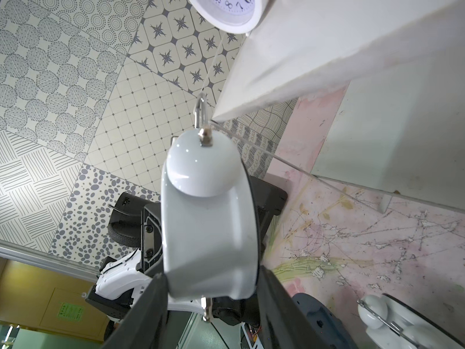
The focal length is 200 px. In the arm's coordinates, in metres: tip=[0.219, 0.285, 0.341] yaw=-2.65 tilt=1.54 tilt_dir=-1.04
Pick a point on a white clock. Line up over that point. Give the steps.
White clock: at (235, 16)
Where the gripper would land: (212, 282)
Gap right in the picture ≈ 0.117 m
Gap up in the picture ≈ 0.194 m
Picture right, in the arm's axes = (cos(yaw), sin(yaw)) = (cos(-2.65), sin(-2.65)) = (-0.882, -0.472)
Picture up, in the arm's axes = (-sin(yaw), cos(yaw)) = (0.472, -0.882)
Move = gap right · picture right + gap up · picture up = 0.117 · (-0.882, -0.472) + 0.194 · (0.472, -0.882) = (-0.012, -0.226) m
New position = tip + move = (0.219, 0.285) + (-0.012, -0.226) = (0.207, 0.059) m
Length of the move = √((-0.012)² + (-0.226)²) = 0.226 m
Already lined up (within 0.02 m)? 0.226 ≥ 0.02, so no
